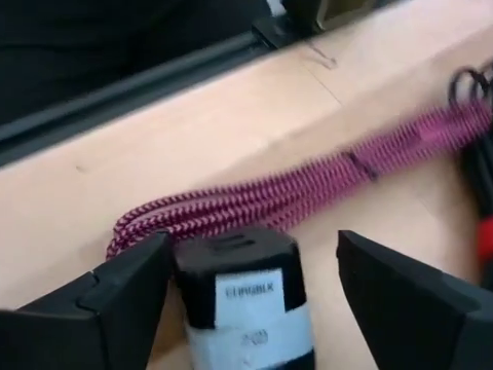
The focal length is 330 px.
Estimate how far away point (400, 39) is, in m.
0.196
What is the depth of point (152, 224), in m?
0.112
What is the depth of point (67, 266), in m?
0.114
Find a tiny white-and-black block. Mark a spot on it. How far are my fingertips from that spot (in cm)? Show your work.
Where the fingertips would meet: at (252, 243), depth ≈ 10.9 cm
Tiny white-and-black block: at (244, 293), depth ≈ 8.4 cm
Forward = object depth - fingertip depth = 8.4 - 10.9 = -2.5 cm
Right of the fingertips ≈ -0.4 cm
Down from the fingertips ≈ 0.8 cm
Distance = √(forward² + right² + down²) = √((-2.5)² + (-0.4)² + 0.8²) = 2.7 cm
